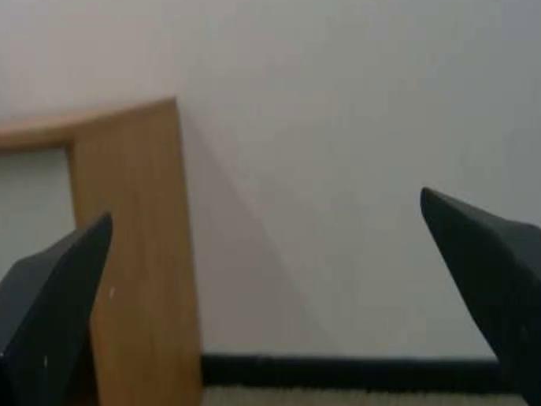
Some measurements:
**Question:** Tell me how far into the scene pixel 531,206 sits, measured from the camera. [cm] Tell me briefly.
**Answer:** In camera coordinates, pixel 531,206 has a depth of 66.3 centimeters.

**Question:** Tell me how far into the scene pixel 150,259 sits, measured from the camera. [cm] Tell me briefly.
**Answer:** In camera coordinates, pixel 150,259 has a depth of 55.3 centimeters.

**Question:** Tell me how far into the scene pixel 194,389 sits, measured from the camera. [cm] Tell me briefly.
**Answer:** In camera coordinates, pixel 194,389 has a depth of 73.9 centimeters.

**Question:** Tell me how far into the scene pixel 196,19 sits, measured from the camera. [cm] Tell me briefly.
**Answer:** In camera coordinates, pixel 196,19 has a depth of 65.4 centimeters.

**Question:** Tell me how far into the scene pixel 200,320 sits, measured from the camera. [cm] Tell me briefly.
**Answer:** In camera coordinates, pixel 200,320 has a depth of 77.4 centimeters.

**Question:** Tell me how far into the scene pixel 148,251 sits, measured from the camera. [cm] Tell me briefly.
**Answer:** In camera coordinates, pixel 148,251 has a depth of 54.9 centimeters.

